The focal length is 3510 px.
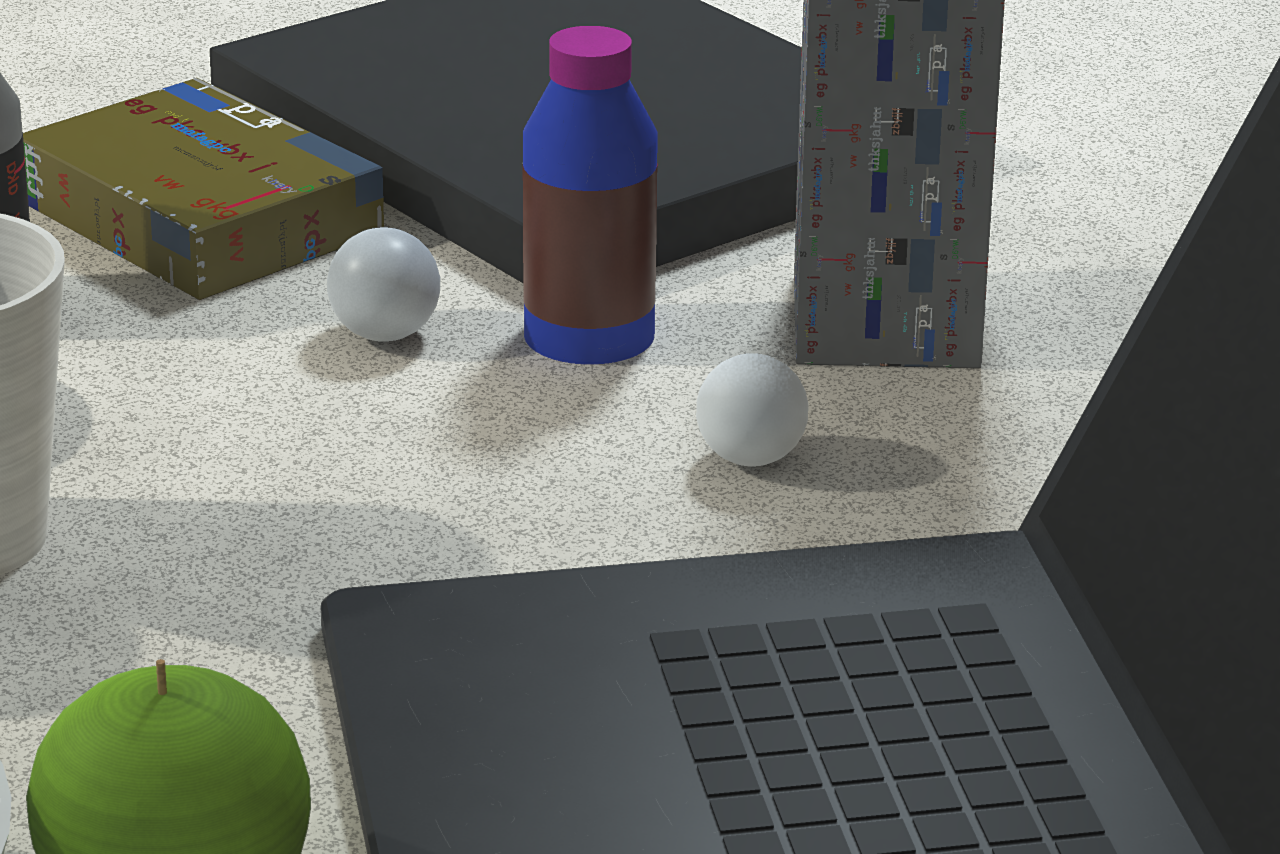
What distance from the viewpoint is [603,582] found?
1.153 m

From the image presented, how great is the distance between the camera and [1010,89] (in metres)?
1.552

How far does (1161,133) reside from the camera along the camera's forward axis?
151.1 cm

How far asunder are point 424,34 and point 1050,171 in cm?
28.0

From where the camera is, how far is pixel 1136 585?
110.3cm

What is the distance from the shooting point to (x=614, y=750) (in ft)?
3.496

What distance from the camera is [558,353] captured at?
51.82 inches

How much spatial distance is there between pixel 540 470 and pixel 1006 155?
0.337 metres

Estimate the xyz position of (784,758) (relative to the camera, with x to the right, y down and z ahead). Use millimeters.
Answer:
(44, 100, 1061)

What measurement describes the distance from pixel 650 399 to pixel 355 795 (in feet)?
0.907

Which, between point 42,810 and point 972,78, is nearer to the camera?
point 42,810

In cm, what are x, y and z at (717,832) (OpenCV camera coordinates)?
(2.3, 11.9, 102.8)

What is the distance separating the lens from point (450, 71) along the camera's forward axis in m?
1.496

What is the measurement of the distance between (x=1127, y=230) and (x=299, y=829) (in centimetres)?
56.1

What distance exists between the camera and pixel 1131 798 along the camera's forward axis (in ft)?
3.432

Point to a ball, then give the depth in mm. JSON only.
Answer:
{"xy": [752, 409], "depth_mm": 1223}

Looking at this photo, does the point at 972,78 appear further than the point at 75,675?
Yes

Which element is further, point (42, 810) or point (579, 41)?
point (579, 41)

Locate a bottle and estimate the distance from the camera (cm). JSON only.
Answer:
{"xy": [589, 205], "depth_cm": 128.4}
